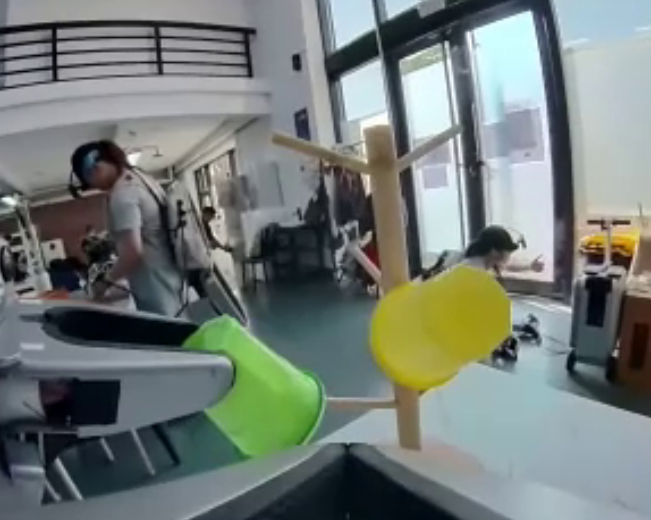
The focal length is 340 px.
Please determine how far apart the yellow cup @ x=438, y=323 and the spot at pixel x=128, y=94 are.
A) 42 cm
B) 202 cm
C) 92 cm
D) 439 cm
D)
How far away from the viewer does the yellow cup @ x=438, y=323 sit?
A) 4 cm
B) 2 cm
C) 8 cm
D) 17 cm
D)
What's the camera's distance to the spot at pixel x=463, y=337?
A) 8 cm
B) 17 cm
B)
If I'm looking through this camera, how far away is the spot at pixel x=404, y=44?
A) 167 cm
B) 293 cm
B)
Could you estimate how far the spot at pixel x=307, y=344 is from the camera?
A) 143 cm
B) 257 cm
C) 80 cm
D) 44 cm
B)
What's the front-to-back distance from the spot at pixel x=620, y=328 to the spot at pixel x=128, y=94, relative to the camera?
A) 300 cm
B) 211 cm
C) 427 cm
B)
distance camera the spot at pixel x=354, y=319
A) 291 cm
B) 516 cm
A)
